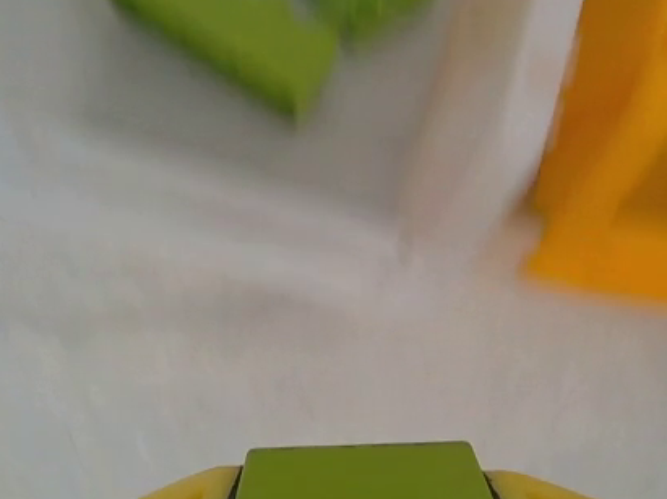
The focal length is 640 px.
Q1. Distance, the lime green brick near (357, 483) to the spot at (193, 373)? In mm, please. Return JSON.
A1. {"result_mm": 131}

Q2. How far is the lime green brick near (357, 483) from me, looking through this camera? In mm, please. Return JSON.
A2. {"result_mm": 72}

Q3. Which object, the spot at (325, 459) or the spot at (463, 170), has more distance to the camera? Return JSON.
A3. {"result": "spot at (463, 170)"}

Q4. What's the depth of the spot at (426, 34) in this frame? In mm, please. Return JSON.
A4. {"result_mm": 202}

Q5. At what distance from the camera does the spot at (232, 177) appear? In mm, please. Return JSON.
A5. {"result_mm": 196}

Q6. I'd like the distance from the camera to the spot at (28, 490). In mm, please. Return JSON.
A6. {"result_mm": 190}

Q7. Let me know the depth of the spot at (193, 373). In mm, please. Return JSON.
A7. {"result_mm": 195}

